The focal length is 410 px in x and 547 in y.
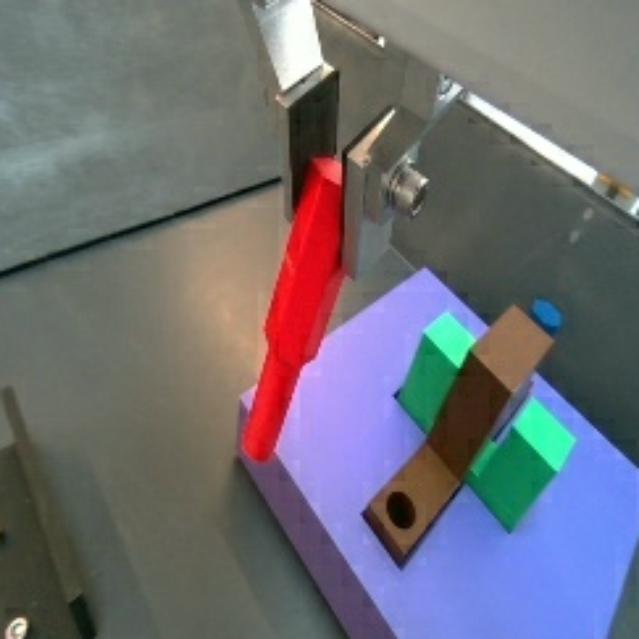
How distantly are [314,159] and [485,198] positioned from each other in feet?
1.200

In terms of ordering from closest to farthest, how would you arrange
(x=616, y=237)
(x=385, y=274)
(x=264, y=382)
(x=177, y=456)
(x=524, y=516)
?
(x=264, y=382)
(x=524, y=516)
(x=177, y=456)
(x=616, y=237)
(x=385, y=274)

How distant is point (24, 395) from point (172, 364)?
0.359 feet

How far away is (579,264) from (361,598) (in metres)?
0.324

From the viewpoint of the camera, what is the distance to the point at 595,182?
42.5 centimetres

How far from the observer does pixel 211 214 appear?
1.598 feet

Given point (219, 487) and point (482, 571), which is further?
point (219, 487)

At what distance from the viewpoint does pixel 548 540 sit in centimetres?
27.5

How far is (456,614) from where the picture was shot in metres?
0.235

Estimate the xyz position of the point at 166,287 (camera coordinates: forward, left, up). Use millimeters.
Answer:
(405, 152, 24)

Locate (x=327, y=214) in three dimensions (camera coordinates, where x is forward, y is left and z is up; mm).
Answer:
(134, -3, 26)

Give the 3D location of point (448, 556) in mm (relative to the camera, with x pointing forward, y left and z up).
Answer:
(253, -79, -109)

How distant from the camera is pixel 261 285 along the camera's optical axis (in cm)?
43.7

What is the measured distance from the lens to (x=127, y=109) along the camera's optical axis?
1.442ft

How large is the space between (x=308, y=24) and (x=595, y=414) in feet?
1.381

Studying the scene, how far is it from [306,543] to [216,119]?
15.60 inches

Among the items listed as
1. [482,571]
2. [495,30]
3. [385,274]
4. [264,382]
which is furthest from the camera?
[385,274]

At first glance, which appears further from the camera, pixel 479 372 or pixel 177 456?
pixel 177 456

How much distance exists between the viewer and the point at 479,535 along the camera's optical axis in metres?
0.266

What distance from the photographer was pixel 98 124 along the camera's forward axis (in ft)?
1.379

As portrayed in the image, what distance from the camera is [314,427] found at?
0.286 meters

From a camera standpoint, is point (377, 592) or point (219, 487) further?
point (219, 487)

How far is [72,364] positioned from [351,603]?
0.853 ft
